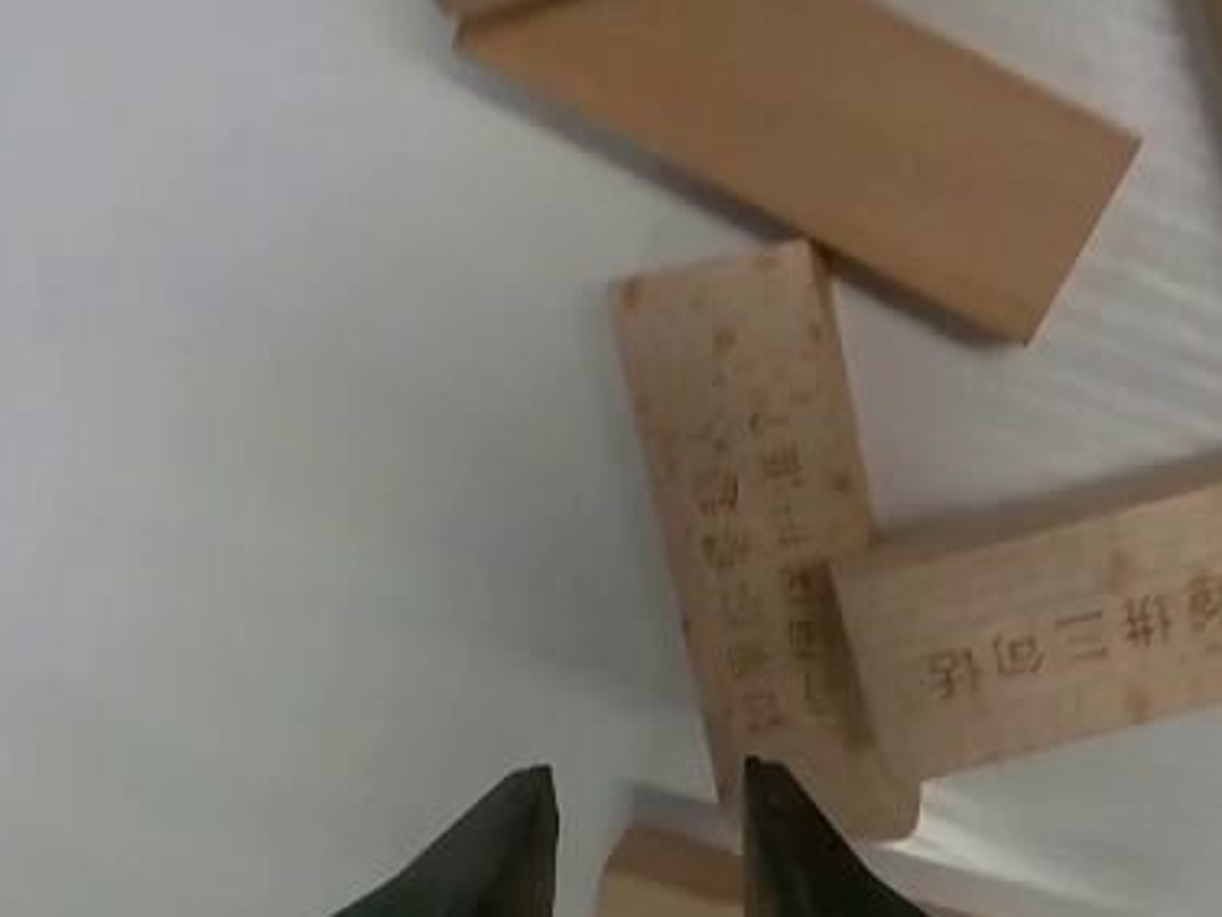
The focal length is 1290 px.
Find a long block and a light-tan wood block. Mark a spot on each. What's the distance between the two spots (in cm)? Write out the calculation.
Long block: at (732, 359), depth ≈ 15.4 cm
Light-tan wood block: at (905, 151), depth ≈ 14.5 cm
Offset in the image plane ≈ 2.9 cm
Depth offset = 15.4 - 14.5 = 0.9 cm
Total distance = sqrt(offset in the image plane^2 + depth offset^2) = sqrt(2.9^2 + 0.9^2) = 3.0 cm
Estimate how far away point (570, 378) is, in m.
0.171
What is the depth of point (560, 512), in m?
0.176
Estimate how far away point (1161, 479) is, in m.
0.153
